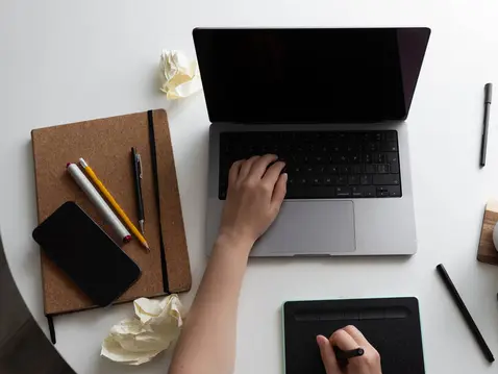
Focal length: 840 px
Work out how far the laptop at [318, 131] is from the camera's viewpoint. Roughly is fine. It's roughly 125 centimetres from the lens.
What depth would a depth sensor at the camera report for the cork notebook cover at [121, 187]? Roughly is fine. The depth is 121 centimetres.
Edge to edge, how wide is the smartphone at [86, 254]? Roughly is fine. It's about 8 centimetres across.
